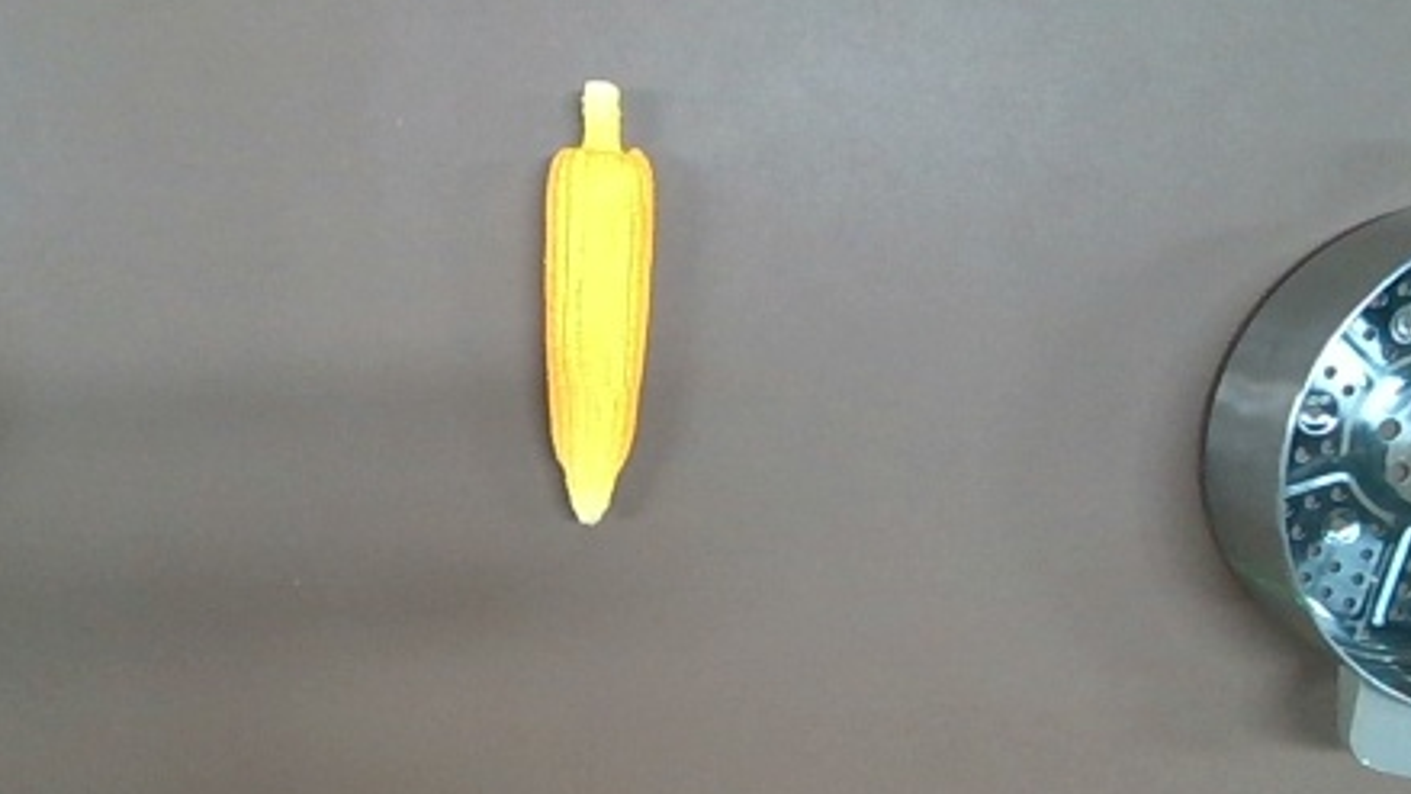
### Please work out how wide the corn is.
50mm

### wondering how long the corn is
211mm

